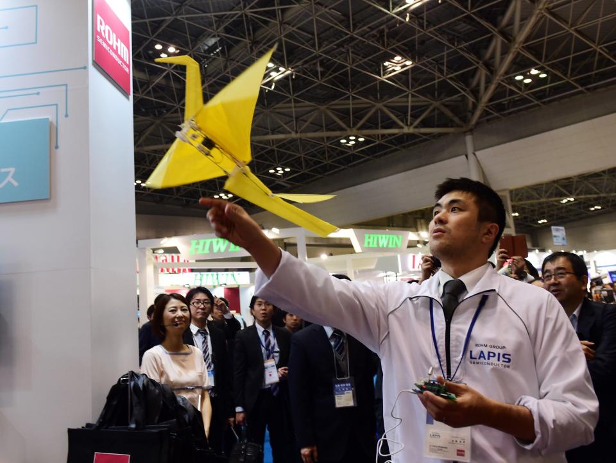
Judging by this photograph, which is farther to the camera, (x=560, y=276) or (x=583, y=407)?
(x=560, y=276)

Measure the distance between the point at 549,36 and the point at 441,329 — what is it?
13439 millimetres

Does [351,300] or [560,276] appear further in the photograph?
[560,276]

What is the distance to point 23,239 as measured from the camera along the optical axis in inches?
99.0

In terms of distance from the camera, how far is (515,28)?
37.8 feet

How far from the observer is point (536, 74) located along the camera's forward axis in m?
14.4

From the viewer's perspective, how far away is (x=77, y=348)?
2385 millimetres

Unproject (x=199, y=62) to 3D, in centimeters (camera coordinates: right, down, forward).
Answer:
(-265, -414, 1288)

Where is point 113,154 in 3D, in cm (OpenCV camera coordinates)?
(-103, -41, 277)

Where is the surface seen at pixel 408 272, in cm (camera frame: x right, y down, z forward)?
(283, 117, 1480)

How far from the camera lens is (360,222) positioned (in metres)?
20.0

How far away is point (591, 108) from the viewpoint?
600 inches

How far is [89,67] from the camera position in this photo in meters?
2.63

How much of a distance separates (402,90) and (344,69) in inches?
122

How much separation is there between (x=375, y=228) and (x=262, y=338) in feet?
63.5

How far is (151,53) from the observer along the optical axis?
1254 cm

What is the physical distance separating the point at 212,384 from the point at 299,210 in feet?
10.4

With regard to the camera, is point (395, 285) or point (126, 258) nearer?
point (395, 285)

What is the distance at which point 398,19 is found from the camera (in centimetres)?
1166

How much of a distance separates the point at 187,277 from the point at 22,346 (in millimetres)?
12310

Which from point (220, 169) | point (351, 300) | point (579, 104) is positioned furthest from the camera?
point (579, 104)

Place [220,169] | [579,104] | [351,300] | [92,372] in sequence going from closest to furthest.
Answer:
[220,169], [351,300], [92,372], [579,104]

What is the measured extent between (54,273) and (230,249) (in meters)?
11.2
